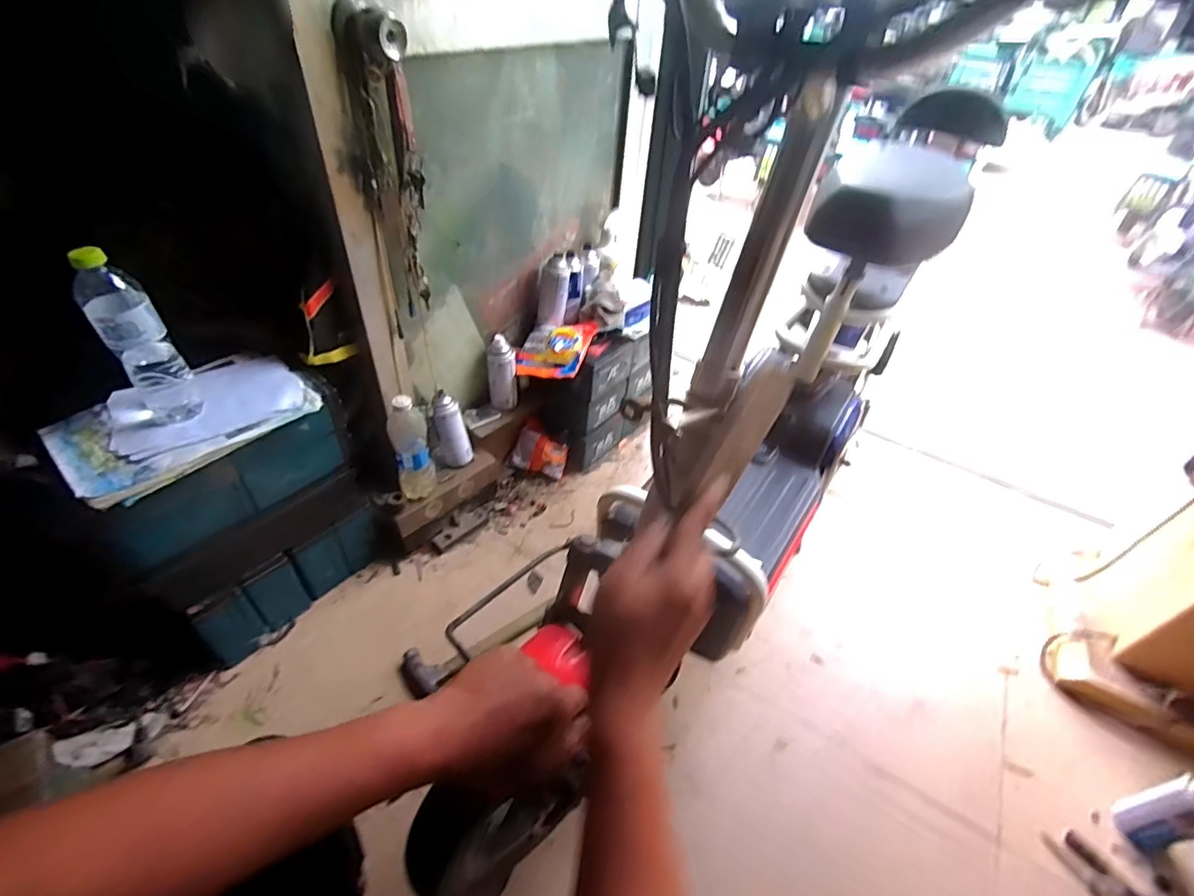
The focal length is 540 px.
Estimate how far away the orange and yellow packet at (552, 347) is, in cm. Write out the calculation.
Edges: (516, 374), (598, 324)
Physical span ≈ 20.5 cm
Span in pixels = √((598 - 516)² + (374 - 324)²) = 96 px
Depth = focal length · physical span / span in pixels = 540 · 20.5 / 96 = 115.3 cm
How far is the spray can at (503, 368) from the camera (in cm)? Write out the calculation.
Edges: (499, 333), (504, 411)
Physical span ≈ 16.7 cm
Span in pixels = √((504 - 499)² + (411 - 333)²) = 78 px
Depth = focal length · physical span / span in pixels = 540 · 16.7 / 78 = 115.6 cm
